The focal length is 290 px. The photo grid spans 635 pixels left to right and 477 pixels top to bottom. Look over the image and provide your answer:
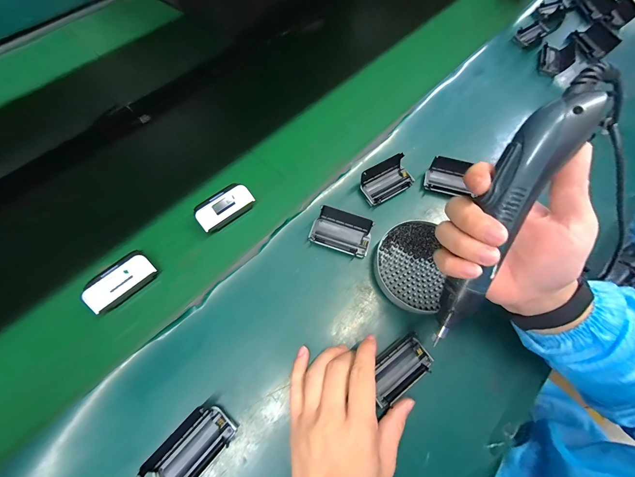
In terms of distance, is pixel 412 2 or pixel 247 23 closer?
pixel 247 23

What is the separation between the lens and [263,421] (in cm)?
29.4

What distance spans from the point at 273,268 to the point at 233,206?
100mm

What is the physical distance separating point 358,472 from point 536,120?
0.29 m

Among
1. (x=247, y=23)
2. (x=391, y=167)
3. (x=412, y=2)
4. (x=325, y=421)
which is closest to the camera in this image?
(x=325, y=421)

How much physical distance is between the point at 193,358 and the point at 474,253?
11.91 inches

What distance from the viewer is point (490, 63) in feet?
1.69

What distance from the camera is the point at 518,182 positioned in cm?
21.3

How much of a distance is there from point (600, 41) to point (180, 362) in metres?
0.87

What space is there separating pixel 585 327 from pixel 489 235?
5.88 inches

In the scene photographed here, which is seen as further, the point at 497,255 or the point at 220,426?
the point at 220,426

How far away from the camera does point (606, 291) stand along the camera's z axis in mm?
275

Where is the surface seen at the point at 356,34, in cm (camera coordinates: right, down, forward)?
(10.7, -55.9, 79.0)

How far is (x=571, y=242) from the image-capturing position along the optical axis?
0.22 meters

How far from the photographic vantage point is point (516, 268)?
250 mm

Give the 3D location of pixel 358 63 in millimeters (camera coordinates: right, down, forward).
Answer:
(119, -502, 827)

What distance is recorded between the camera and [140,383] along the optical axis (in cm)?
29.7

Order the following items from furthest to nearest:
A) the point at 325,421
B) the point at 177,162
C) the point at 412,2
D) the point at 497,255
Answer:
the point at 412,2 → the point at 177,162 → the point at 325,421 → the point at 497,255

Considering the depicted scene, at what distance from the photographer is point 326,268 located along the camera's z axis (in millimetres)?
370

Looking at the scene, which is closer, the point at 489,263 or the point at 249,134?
the point at 489,263

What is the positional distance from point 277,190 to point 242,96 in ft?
0.93

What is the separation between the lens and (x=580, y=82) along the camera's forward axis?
201 millimetres

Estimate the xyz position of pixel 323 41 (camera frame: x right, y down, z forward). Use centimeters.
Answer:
(1.6, -53.5, 78.1)
